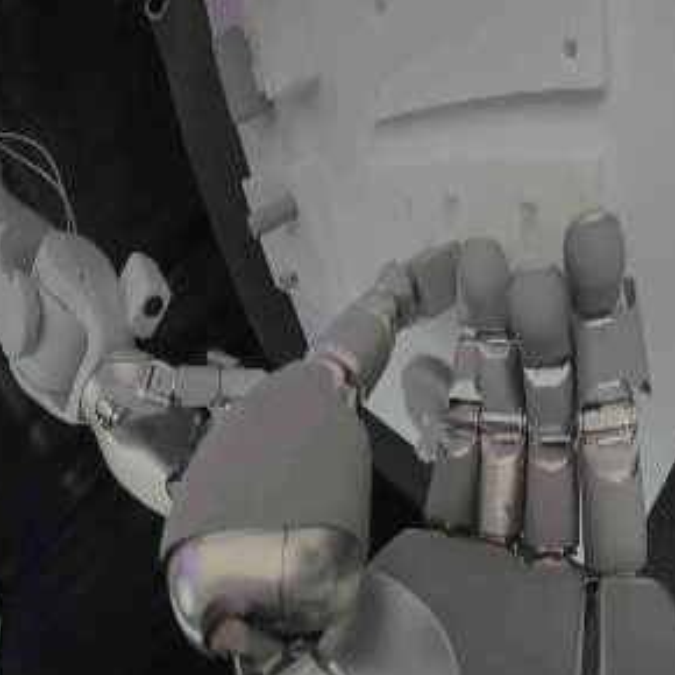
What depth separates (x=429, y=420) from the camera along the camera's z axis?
0.206m

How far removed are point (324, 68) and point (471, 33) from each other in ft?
0.331

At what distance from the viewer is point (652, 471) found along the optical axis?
3.57 inches

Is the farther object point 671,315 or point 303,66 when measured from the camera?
point 303,66

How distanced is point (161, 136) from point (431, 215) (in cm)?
109.5

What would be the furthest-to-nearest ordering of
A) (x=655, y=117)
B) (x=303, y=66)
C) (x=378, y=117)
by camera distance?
(x=303, y=66)
(x=378, y=117)
(x=655, y=117)

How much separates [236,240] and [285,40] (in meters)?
0.336

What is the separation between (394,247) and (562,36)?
12.1 centimetres

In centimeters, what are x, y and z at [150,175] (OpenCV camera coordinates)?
(-62.0, -40.8, 92.2)

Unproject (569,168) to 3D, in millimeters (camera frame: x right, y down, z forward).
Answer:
(69, -44, 77)

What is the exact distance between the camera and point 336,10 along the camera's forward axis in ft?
0.434

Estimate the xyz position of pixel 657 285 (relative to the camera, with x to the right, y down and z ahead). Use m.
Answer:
(0.103, -0.016, 0.069)

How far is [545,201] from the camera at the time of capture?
89mm

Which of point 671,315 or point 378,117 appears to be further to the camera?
point 378,117

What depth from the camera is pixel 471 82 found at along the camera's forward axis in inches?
3.66

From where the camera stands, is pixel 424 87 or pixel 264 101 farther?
pixel 264 101

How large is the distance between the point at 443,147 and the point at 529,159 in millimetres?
44

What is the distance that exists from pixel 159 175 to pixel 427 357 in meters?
1.070

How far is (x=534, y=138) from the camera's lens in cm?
8.9

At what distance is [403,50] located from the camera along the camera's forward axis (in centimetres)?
11.0

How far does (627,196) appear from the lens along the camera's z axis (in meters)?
0.069

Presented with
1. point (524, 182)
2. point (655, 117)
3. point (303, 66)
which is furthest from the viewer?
point (303, 66)

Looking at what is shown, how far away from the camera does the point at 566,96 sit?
2.88 inches
